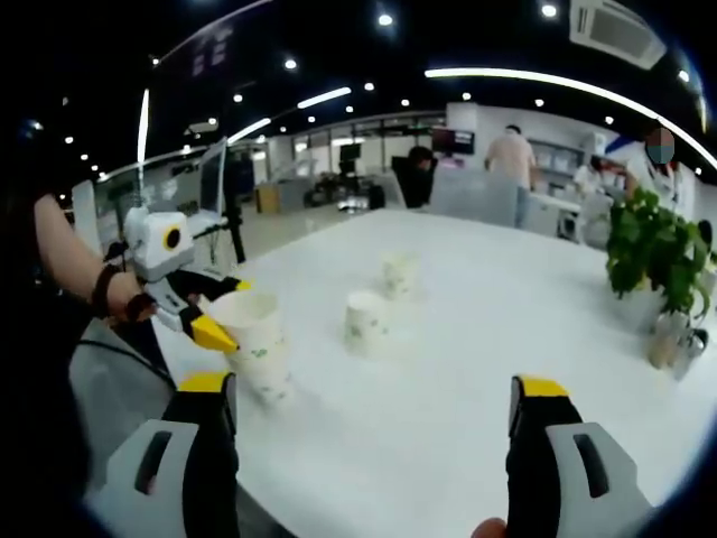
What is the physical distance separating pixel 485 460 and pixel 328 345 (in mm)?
278

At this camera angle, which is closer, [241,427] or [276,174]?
[241,427]

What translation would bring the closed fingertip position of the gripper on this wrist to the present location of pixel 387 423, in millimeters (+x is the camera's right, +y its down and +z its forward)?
(8, 116, 106)

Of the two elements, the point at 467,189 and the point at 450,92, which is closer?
the point at 467,189

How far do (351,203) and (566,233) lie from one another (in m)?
4.506

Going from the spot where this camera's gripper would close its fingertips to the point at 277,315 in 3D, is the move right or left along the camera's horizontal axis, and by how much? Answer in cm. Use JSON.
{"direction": "left", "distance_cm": 9.9}

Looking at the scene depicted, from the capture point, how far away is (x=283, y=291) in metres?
0.515

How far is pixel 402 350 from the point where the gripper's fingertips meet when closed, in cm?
22.8

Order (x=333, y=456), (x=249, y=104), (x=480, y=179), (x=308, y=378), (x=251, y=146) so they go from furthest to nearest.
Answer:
(x=251, y=146)
(x=249, y=104)
(x=480, y=179)
(x=308, y=378)
(x=333, y=456)

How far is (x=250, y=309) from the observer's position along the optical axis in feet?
0.757

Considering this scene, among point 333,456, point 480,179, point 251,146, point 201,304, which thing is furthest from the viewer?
point 251,146

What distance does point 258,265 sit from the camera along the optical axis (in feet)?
2.174

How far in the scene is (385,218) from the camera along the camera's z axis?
112.9cm

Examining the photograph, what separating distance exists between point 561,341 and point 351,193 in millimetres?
5672

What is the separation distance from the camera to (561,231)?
2042 millimetres

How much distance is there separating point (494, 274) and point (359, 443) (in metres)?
0.517

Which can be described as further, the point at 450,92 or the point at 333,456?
the point at 450,92

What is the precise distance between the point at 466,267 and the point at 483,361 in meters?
0.341

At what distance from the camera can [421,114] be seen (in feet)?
16.038

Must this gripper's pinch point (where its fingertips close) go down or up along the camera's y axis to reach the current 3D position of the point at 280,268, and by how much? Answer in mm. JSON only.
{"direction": "up", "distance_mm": 68}

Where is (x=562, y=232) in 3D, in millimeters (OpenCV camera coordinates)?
(2191, -462, 2033)

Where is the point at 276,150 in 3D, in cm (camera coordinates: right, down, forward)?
(-253.6, -329.4, 545.1)

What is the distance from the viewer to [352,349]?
348 mm

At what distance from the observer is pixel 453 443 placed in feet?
0.653

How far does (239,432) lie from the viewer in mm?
207

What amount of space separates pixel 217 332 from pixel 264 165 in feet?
21.693

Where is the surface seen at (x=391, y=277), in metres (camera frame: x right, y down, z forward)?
(0.040, 0.008, 0.448)
